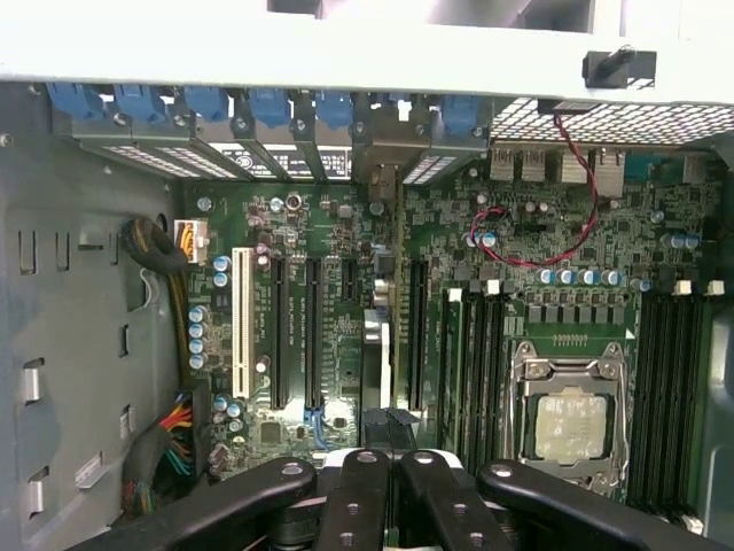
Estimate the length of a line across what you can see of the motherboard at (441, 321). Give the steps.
Real span ~ 30.9 cm
Endpoints: (190, 317), (700, 327)
Span in the image = sqrt((700 - 190)**2 + (327 - 317)**2) = 510 px
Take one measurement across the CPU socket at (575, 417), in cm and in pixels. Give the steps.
Real span ~ 7.6 cm
Endpoints: (506, 417), (625, 418)
Span in the image = sqrt((625 - 506)**2 + (418 - 417)**2) = 119 px
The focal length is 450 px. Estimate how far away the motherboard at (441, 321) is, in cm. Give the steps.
Depth = focal length * real span / span in the image = 450 * 30.9 / 510 = 27.3 cm
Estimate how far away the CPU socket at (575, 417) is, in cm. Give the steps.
Depth = focal length * real span / span in the image = 450 * 7.6 / 119 = 28.7 cm
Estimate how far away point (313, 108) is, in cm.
15.3
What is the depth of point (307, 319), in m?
0.269
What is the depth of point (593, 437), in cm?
27.5
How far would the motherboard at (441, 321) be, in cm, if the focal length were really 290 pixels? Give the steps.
Depth = focal length * real span / span in the image = 290 * 30.9 / 510 = 17.6 cm
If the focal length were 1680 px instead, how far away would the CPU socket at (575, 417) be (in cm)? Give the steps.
Depth = focal length * real span / span in the image = 1680 * 7.6 / 119 = 107.3 cm
